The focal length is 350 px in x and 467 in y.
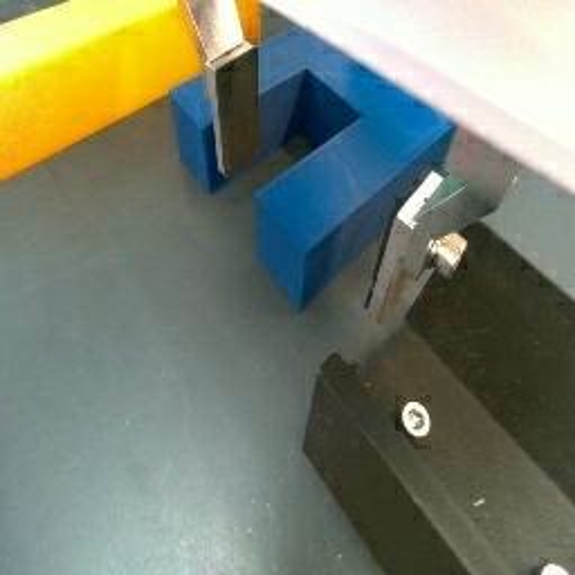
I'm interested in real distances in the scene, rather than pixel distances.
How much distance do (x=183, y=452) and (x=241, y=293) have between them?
55 mm

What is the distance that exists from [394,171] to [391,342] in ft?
0.18

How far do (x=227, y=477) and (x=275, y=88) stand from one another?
137 mm

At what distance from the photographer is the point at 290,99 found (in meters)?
0.19

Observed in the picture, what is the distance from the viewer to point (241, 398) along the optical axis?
0.440 feet

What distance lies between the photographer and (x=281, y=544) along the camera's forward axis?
11.3 centimetres

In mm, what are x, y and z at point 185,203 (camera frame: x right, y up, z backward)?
(-48, 33, -179)

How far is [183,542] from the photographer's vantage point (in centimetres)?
11.2

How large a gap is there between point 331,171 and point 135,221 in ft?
0.32

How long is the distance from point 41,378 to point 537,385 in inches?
7.14

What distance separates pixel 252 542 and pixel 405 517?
0.05 metres

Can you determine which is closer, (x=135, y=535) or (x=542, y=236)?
(x=135, y=535)

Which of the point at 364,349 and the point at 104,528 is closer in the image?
the point at 104,528

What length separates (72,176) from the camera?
0.606 ft

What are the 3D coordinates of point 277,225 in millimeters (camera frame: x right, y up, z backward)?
(-1, 19, -137)

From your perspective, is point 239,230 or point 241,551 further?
point 239,230

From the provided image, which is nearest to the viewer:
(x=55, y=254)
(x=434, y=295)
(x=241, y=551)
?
(x=241, y=551)

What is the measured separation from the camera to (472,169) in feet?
0.31

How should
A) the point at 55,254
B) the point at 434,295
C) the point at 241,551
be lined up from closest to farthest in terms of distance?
the point at 241,551
the point at 434,295
the point at 55,254

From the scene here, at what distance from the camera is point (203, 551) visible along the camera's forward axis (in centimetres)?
11.1

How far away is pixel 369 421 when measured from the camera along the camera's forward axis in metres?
0.08

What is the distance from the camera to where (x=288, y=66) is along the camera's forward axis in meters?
0.18

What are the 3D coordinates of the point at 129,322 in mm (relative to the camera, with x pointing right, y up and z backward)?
(-64, -10, -147)
